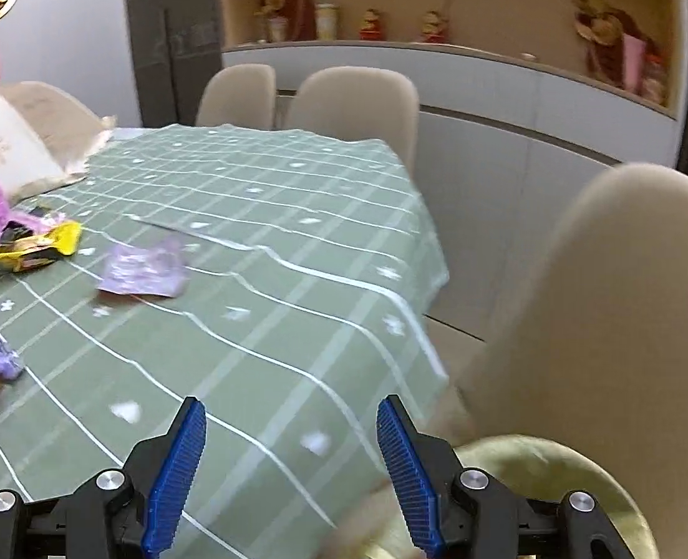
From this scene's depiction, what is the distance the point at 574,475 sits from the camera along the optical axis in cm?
21.5

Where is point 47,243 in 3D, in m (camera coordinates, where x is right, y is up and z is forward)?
(-0.291, 0.043, 0.299)

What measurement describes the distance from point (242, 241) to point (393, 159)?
12.56 inches

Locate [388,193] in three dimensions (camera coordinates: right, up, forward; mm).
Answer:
(53, 99, 440)

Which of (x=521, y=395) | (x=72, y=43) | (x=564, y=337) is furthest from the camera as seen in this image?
(x=72, y=43)

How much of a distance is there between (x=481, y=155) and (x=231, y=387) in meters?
1.083

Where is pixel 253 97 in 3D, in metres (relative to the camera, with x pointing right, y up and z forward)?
(-0.287, 0.624, 1.185)

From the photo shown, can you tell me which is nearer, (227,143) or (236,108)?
(227,143)

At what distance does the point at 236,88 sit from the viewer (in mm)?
1223

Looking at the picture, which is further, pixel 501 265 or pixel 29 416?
pixel 501 265

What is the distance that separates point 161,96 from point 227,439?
2.156 meters

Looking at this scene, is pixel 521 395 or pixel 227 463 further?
pixel 521 395

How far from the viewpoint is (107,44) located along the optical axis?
5.286 ft

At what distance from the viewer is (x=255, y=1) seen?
54.95 inches

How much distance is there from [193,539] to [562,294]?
43.1cm

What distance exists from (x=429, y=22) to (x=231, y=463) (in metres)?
1.461

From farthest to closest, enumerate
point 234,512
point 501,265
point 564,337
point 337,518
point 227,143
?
point 501,265
point 227,143
point 564,337
point 337,518
point 234,512

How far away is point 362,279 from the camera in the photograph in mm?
290

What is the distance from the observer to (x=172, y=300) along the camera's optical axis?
258 millimetres

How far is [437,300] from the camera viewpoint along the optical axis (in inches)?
55.28

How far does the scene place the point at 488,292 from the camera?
4.156ft

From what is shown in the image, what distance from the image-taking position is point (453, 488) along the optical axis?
2.89 inches

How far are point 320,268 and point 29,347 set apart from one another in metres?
0.232
